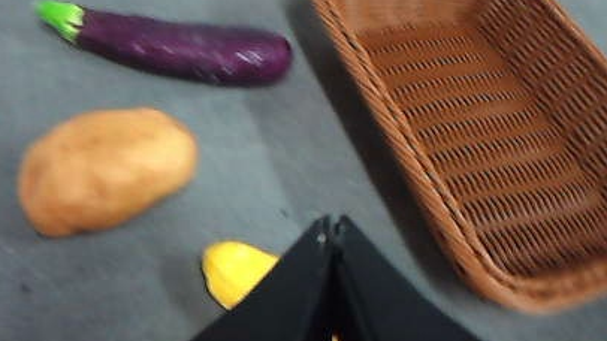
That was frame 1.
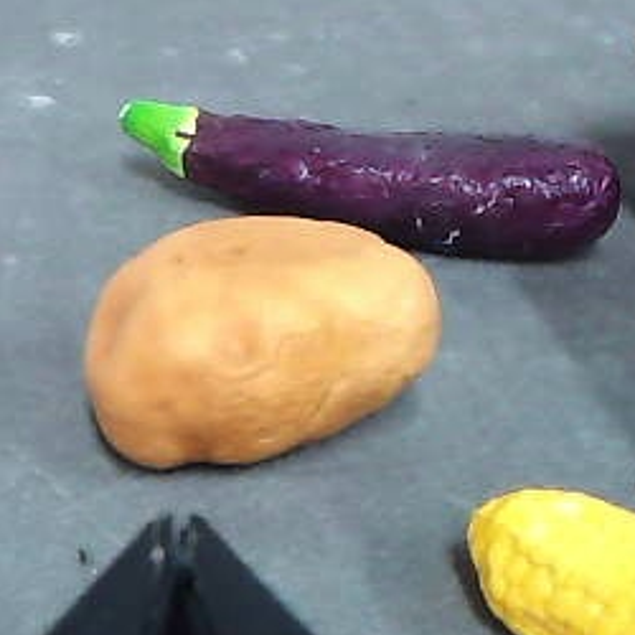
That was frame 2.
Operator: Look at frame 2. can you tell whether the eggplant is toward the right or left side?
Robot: Right
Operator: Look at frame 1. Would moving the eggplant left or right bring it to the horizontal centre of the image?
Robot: Right
